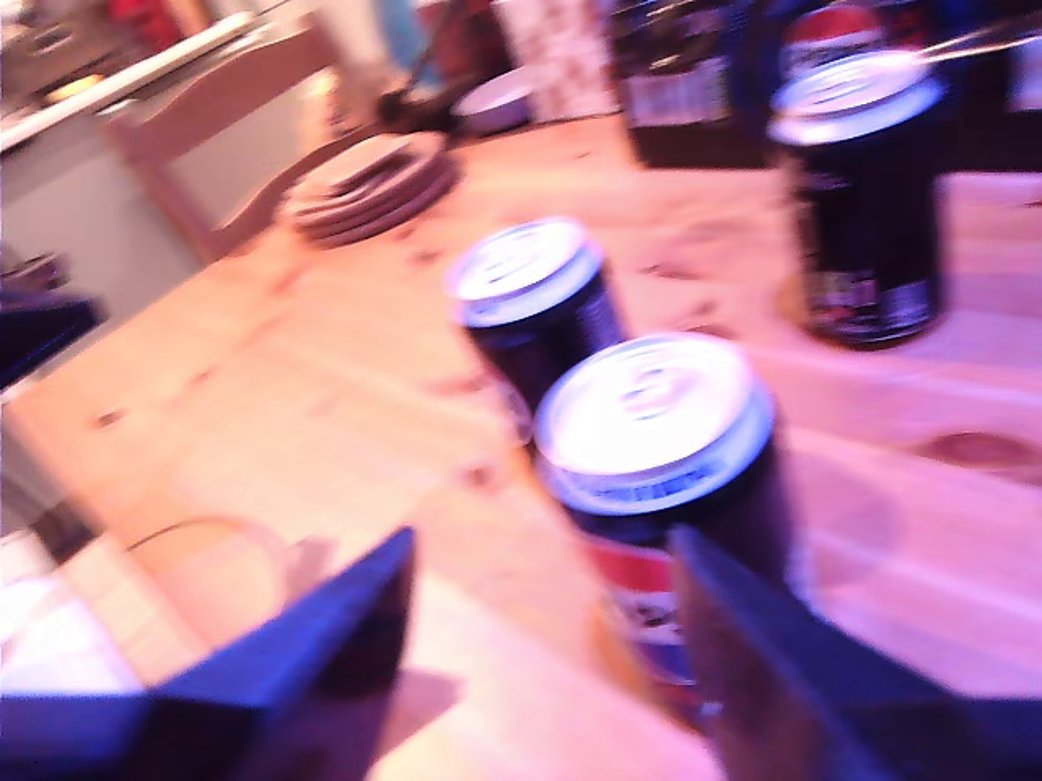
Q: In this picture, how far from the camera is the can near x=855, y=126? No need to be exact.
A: Its depth is about 28 cm.
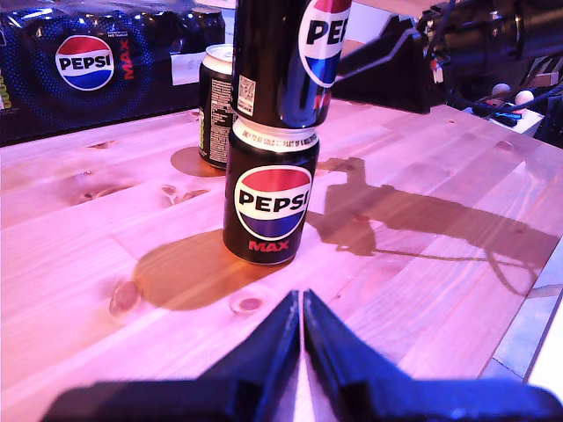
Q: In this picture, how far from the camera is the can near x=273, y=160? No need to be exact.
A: Its depth is about 25 cm.
